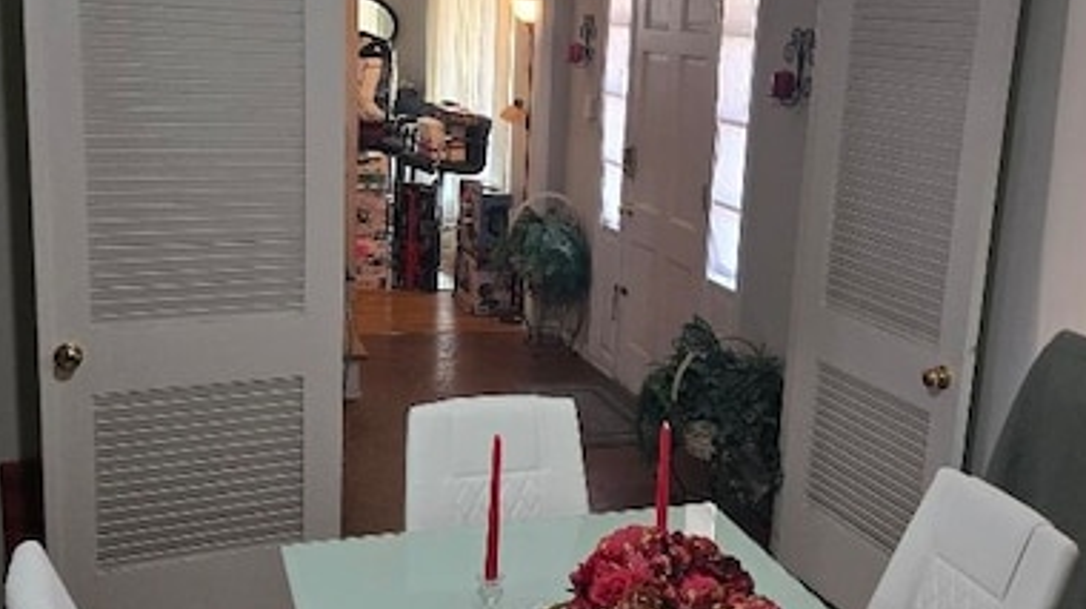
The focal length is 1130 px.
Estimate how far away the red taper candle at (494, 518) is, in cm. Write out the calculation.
Edges: (498, 433), (490, 584)
True span: about 22.9 cm
Span in pixels = sqrt((498 - 490)^2 + (584 - 433)^2) = 151 px
Distance from the camera = focal length * true span / span in pixels = 1130 * 22.9 / 151 = 171.4 cm
